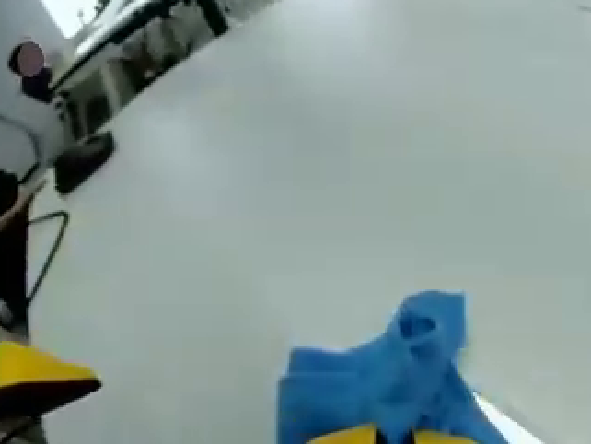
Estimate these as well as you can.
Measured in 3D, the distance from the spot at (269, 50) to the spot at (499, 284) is 380 mm.
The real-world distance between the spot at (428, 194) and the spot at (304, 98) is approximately 159 mm.
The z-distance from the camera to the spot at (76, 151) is 433 mm.
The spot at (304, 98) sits 309 mm from the camera.
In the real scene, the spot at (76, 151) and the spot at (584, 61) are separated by 539 mm, point to point.
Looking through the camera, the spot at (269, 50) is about 425 mm away.
